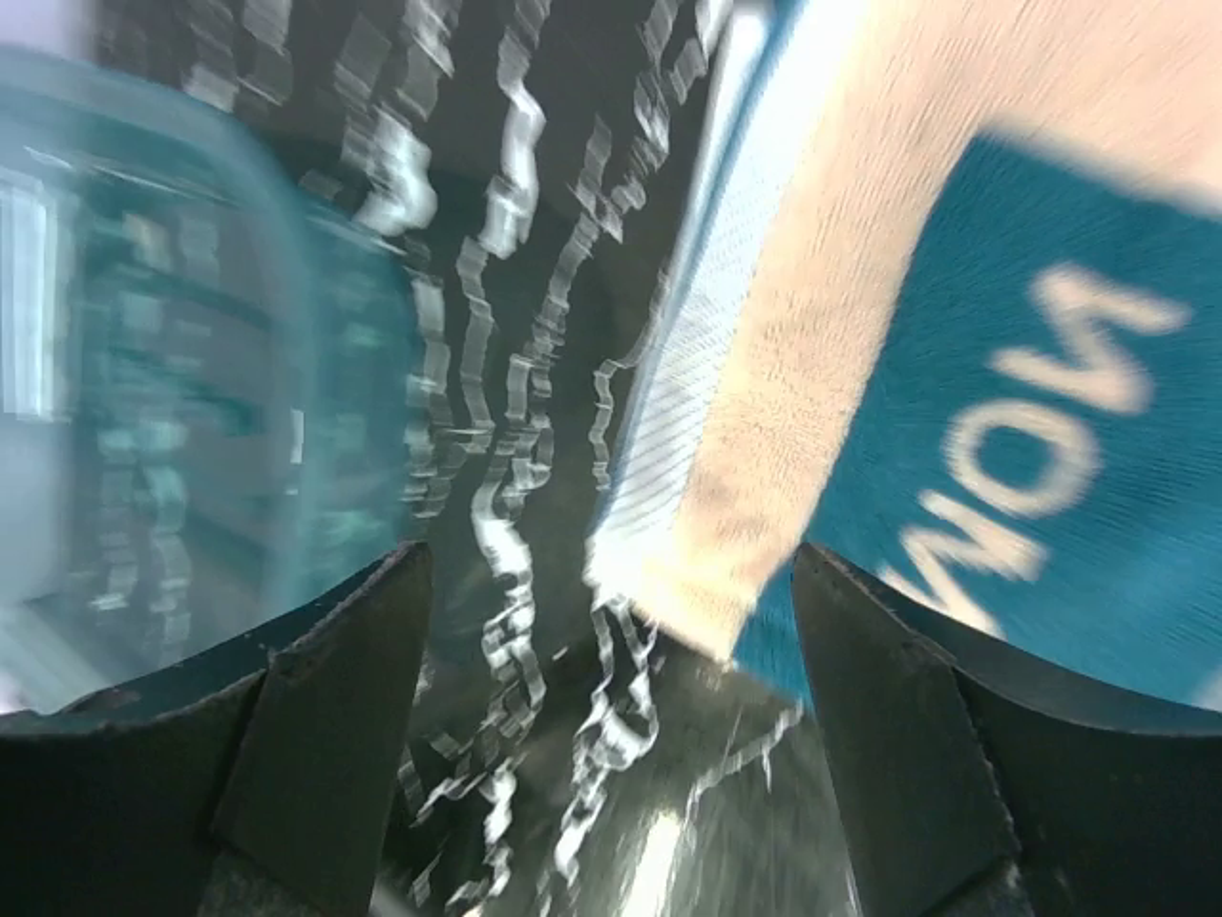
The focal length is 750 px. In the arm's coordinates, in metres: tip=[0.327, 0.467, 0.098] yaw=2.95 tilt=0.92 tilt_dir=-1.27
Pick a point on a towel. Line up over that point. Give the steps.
Towel: pixel (936, 363)
Going straight down, the gripper lands at: (740, 516)
Offset right in the image ≈ 0.050 m
Offset up in the image ≈ 0.040 m
Image right, in the arm's axes = (cos(yaw), sin(yaw)) = (cos(2.95), sin(2.95)) = (-0.982, 0.190)
Image up, in the arm's axes = (-sin(yaw), cos(yaw)) = (-0.190, -0.982)
Move = offset right × image right + offset up × image up = 0.050 × (-0.982, 0.190) + 0.040 × (-0.190, -0.982) = (-0.057, -0.030) m
New position = tip + move = (0.327, 0.467) + (-0.057, -0.030) = (0.270, 0.437) m
Length of the move = √((-0.057)² + (-0.030)²) = 0.064 m
Lined up before the move (within 0.02 m)? 0.064 ≥ 0.02, so no
